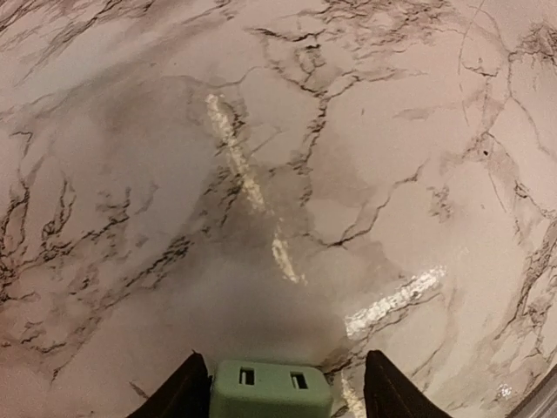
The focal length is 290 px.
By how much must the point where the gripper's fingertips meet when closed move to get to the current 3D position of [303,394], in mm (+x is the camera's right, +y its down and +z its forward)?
(5, 5, -10)

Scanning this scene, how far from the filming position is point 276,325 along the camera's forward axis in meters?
0.106

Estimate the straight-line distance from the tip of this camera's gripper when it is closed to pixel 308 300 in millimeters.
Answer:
27

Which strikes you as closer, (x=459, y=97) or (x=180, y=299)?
(x=180, y=299)

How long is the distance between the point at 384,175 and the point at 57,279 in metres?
0.145

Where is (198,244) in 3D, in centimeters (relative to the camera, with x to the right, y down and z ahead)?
(-3.1, 1.1, 10.5)

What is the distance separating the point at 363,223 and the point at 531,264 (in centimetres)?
11.0

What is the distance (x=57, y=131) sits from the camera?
101 millimetres

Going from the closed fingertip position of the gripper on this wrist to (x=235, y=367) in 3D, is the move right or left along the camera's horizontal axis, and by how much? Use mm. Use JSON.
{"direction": "left", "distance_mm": 18}

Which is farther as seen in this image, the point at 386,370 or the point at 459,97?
the point at 459,97

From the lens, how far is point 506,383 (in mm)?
116

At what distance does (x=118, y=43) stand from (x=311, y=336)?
15.4cm

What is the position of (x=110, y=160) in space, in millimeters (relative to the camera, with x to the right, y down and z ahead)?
(-70, -22, 103)

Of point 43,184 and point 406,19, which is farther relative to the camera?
point 406,19

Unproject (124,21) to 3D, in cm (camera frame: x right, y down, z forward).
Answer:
(-7.7, -9.4, 10.7)

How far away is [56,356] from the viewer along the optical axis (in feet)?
0.307

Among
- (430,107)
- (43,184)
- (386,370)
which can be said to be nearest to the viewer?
(386,370)

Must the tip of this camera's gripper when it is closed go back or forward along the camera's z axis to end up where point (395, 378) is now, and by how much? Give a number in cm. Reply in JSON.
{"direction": "back", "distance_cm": 2.1}

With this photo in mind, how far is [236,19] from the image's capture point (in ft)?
0.371

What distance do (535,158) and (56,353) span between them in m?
0.270

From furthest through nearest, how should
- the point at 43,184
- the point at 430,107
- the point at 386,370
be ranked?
the point at 430,107, the point at 43,184, the point at 386,370

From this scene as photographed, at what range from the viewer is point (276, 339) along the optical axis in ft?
0.346

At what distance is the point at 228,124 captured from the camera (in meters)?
0.109

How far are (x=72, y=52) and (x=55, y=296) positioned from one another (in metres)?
0.115

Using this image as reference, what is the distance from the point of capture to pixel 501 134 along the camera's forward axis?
12.5 cm

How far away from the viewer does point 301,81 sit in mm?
114

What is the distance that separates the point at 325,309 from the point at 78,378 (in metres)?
0.113
